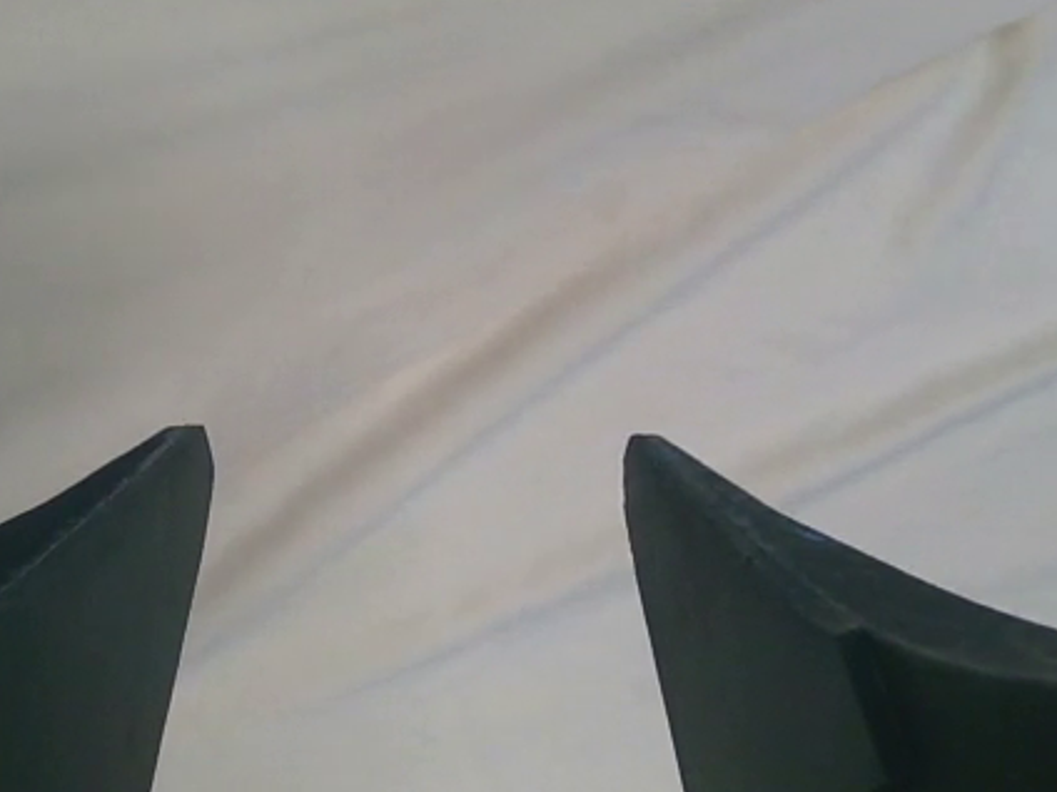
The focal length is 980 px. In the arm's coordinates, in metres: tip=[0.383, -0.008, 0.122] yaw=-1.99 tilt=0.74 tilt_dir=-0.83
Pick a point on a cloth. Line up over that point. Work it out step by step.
Cloth: pixel (437, 125)
Spot straight below the gripper: (272, 325)
Error right in the image: about 0.043 m
Error up in the image: about 0.049 m
Image right, in the arm's axes = (cos(yaw), sin(yaw)) = (cos(-1.99), sin(-1.99)) = (-0.407, -0.913)
Image up, in the arm's axes = (-sin(yaw), cos(yaw)) = (0.913, -0.407)
Move = error right * image right + error up * image up = 0.043 * (-0.407, -0.913) + 0.049 * (0.913, -0.407) = (0.027, -0.059) m
New position = tip + move = (0.383, -0.008) + (0.027, -0.059) = (0.410, -0.067) m
Length of the move = sqrt(0.027^2 + (-0.059)^2) = 0.065 m
Lined up before moving (within 0.02 m)? 0.065 >= 0.02, so no
